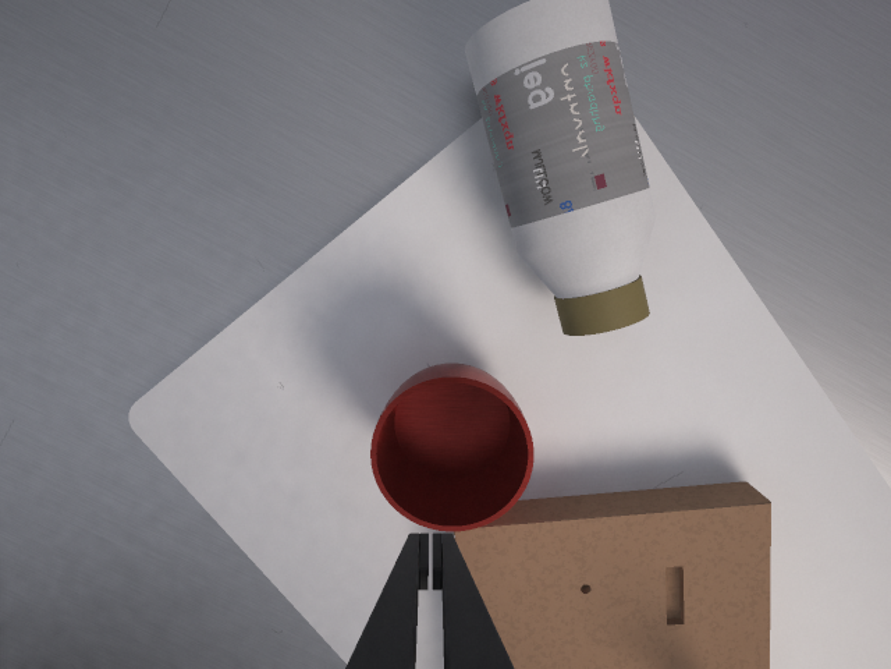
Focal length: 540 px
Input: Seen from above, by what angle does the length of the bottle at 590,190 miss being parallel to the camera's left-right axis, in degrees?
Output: 74
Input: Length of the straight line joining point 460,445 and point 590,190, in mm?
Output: 109
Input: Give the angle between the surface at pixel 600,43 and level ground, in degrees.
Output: 34
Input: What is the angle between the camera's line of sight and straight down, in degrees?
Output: 10
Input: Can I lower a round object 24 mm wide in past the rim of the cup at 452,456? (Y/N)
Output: Y.
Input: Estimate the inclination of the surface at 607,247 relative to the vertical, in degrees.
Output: 63
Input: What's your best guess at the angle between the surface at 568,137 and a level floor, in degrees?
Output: 8
